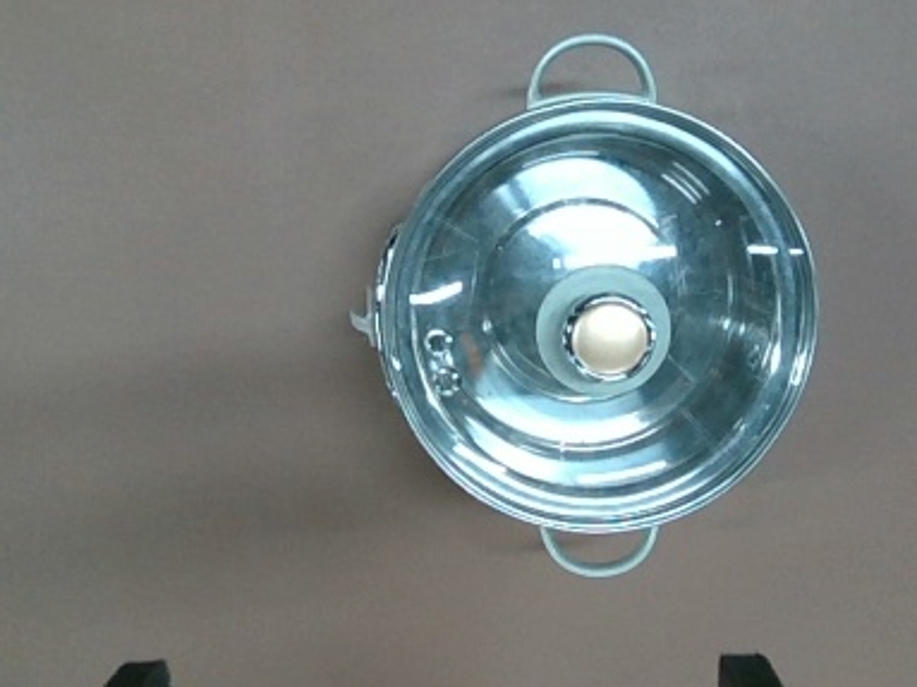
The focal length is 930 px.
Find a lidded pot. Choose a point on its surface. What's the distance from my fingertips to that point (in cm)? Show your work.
Where the fingertips would meet: pixel (447, 673), depth ≈ 16.4 cm
Lidded pot: pixel (604, 333), depth ≈ 46.0 cm
Forward = object depth − fingertip depth = 46.0 − 16.4 = 29.6 cm
Right of the fingertips ≈ 5.8 cm
Down from the fingertips ≈ -6.1 cm
Distance = √(forward² + right² + down²) = √(29.6² + 5.8² + (-6.1)²) = 30.8 cm
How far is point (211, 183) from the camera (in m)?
0.62
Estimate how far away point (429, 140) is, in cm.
62.2
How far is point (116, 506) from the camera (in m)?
0.66
